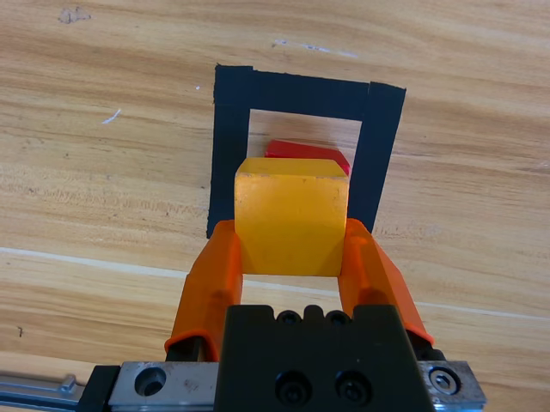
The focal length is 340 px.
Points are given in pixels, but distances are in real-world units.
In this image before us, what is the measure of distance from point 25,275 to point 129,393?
0.21 m

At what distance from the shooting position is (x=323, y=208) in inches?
4.81

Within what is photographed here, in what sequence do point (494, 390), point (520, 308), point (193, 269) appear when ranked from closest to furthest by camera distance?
point (193, 269) < point (520, 308) < point (494, 390)

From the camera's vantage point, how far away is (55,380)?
266 millimetres

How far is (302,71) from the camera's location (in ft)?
0.59

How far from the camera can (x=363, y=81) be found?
179mm

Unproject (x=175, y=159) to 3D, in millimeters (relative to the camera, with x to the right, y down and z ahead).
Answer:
(-59, -32, 199)

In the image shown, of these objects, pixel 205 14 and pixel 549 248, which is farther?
pixel 549 248

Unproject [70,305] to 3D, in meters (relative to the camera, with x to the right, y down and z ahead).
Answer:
(-0.147, 0.066, 0.240)

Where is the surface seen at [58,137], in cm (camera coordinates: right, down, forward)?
(-12.8, -4.5, 19.8)

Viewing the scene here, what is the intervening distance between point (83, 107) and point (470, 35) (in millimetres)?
212

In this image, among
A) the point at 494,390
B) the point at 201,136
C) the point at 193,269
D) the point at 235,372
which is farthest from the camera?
the point at 494,390

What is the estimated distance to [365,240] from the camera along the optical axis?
0.402 feet

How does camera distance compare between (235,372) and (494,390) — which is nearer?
(235,372)

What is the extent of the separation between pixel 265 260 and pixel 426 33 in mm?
141

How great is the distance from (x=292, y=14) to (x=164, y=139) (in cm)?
9.7

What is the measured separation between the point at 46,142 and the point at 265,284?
0.16 m

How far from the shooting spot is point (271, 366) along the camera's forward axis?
0.07 metres

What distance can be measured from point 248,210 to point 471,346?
0.21m

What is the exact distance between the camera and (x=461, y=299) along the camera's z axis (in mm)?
222

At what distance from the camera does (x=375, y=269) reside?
0.11 meters

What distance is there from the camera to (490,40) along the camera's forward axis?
16.9 cm

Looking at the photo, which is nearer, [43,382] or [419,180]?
[419,180]
